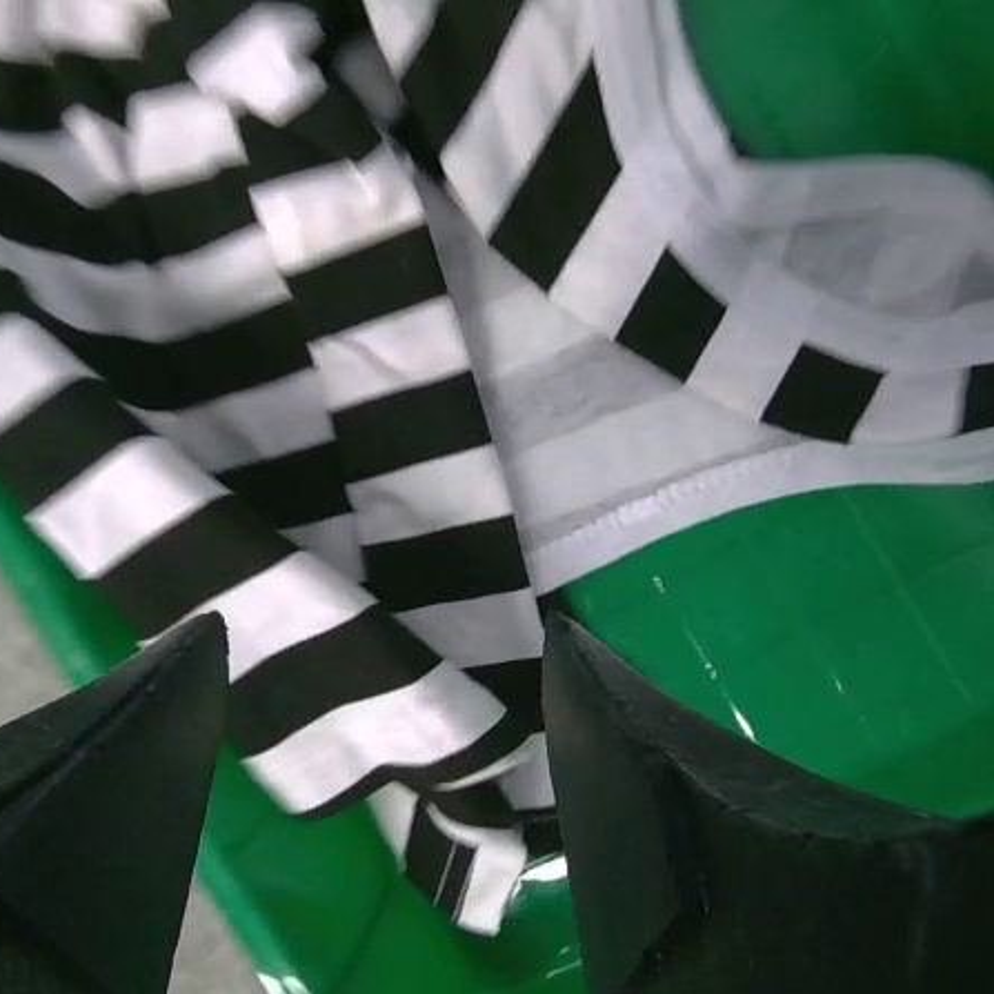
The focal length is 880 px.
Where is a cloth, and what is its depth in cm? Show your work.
Location: (287, 287)
Edges: (80, 575), (692, 69)
Size in the image = √((692 - 80)² + (575 - 69)²) = 794 px
Actual size ≈ 17.6 cm
Depth = focal length · actual size / size in the image = 880 · 17.6 / 794 = 19.5 cm
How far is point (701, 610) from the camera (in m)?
0.22
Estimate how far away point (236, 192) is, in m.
0.21
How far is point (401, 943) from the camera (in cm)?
23.7
